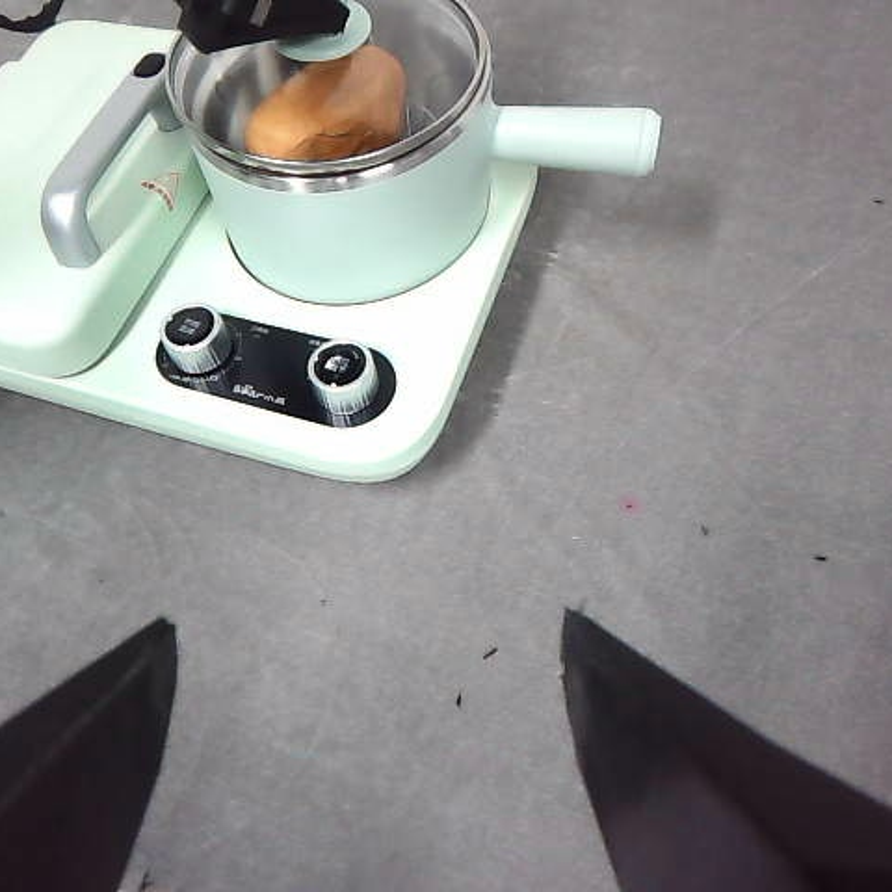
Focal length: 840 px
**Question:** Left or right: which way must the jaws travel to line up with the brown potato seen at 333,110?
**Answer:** left

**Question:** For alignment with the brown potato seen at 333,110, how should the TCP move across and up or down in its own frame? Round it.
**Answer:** left by 1 in; up by 3 in

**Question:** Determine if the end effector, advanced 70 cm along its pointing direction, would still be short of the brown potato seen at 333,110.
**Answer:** no

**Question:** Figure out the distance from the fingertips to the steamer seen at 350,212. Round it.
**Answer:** 12 in

